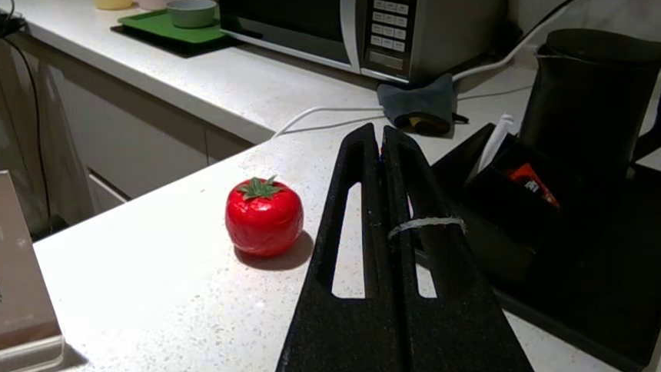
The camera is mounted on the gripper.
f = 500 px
Query: Any idea how far the spot at (32, 141) is from the spot at (331, 61)? Measure in cm. Roughly is fine. Don't use digits.
Result: One hundred eight centimetres
Query: Determine the distance from the spot at (0, 351) to the spot at (465, 343). Measure in cm. Roughly is fine. Don't use digits.
Result: Forty-three centimetres
Query: The spot at (104, 240) vs the spot at (41, 141), which is nearer the lens?
Result: The spot at (104, 240)
Query: What's the camera's distance to the spot at (0, 351)? Measure in cm. Roughly is fine. Don't use digits.
Result: Thirty-nine centimetres
Query: What's the z-distance of the spot at (331, 61) from the camera? Measure in cm. Roughly is fine. Don't use digits.
Result: Ninety centimetres
Query: Estimate how far from the lens the spot at (32, 141) is. Measure in cm. Roughly is fine. Don't use digits.
Result: One hundred fifty centimetres
